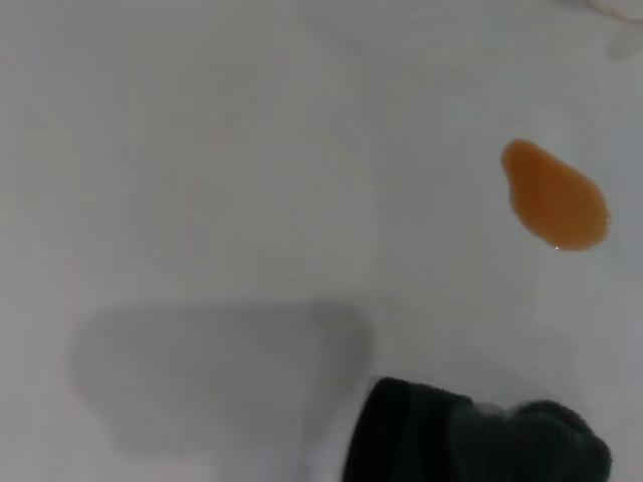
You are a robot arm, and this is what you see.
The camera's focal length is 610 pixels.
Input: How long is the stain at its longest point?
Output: Roughly 0.047 metres.
